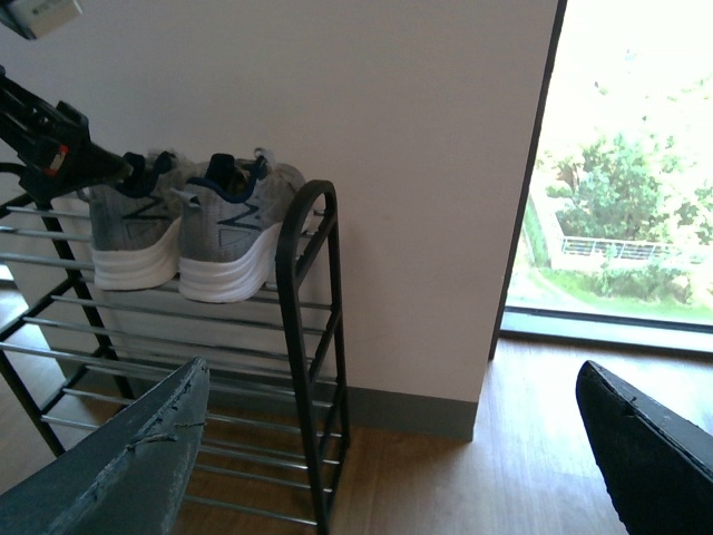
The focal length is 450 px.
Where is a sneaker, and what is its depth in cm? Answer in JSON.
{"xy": [135, 214], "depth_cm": 41.8}
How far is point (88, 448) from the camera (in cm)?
6.9
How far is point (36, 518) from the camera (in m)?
0.057
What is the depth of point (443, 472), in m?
0.830
